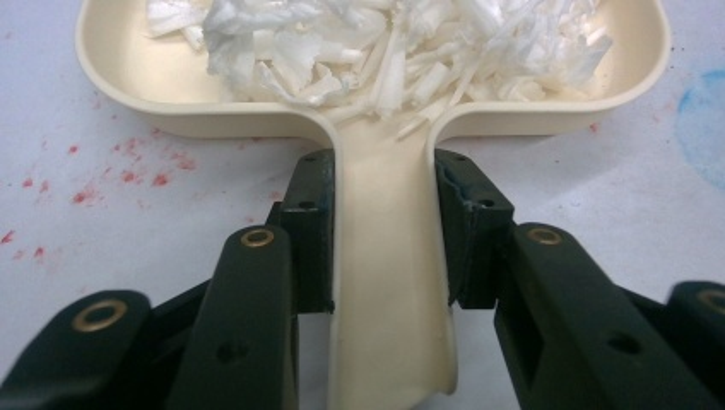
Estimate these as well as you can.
Which lies at the greater depth: the shreds near 385,41 or pixel 93,359? Answer in a sentence.
Answer:
The shreds near 385,41 are deeper.
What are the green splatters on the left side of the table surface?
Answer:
They're red, not green; possibly paint or ink.
Pixel 69,64: how much farther than pixel 378,123? (in m) Tell me briefly.
Answer:
Around 0.026m, I think.
Give me the range from the camera to pixel 389,190. (in m) Tell me briefly.
Answer:
Approximately 0.099m.
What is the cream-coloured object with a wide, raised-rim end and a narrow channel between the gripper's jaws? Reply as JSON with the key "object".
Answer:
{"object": "scoop or dustpan"}
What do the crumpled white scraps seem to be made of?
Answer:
Thin plastic or paper
